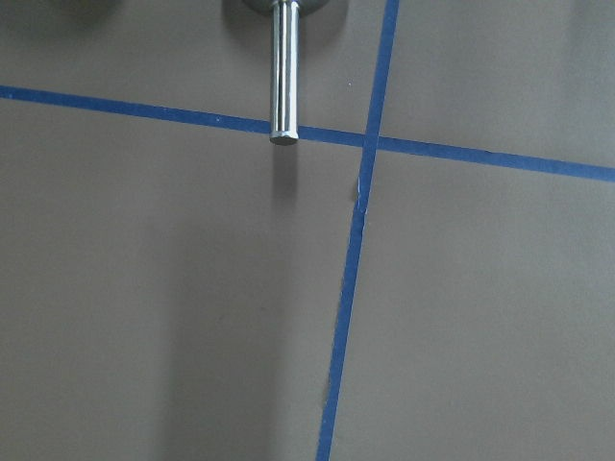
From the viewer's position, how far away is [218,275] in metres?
0.345

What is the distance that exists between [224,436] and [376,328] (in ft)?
0.473

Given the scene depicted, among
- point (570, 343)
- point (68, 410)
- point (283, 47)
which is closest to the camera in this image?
point (283, 47)

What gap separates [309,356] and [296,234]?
0.094m

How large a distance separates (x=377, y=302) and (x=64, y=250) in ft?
0.816

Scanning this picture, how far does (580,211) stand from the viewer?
33.0 cm

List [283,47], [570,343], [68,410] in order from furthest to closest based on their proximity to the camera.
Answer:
[68,410], [570,343], [283,47]

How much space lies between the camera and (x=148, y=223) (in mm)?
348

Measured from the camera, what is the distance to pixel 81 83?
35.1cm

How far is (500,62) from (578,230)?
0.138 meters

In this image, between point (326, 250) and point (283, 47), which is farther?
point (326, 250)

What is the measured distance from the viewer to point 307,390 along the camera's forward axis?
34.0 centimetres

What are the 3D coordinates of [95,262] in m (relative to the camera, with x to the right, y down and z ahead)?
(-0.168, 0.027, 0.350)

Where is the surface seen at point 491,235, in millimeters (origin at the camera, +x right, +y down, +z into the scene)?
(137, 5, 333)

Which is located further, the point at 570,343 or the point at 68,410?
the point at 68,410

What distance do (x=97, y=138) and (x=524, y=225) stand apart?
1.100ft

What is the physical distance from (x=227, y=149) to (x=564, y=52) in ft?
0.867

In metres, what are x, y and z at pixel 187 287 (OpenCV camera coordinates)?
(-0.094, 0.046, 0.346)

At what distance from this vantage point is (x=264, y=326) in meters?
0.343

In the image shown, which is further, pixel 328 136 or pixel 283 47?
pixel 328 136

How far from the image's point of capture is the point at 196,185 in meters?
0.346

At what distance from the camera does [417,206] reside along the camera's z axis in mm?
336

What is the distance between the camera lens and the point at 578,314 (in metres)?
0.330
